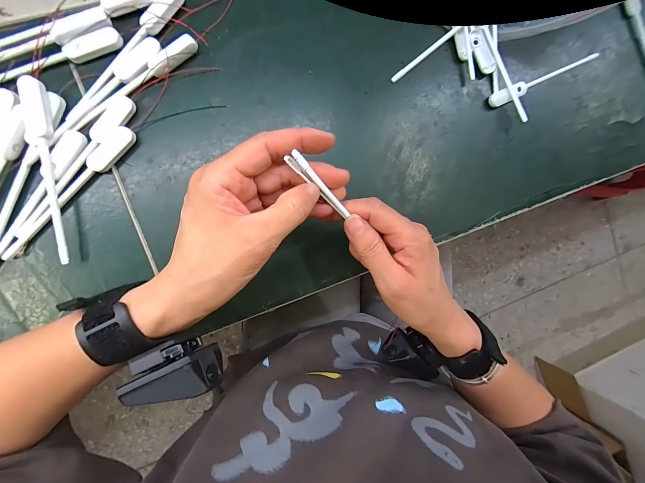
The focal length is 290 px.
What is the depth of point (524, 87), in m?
0.30
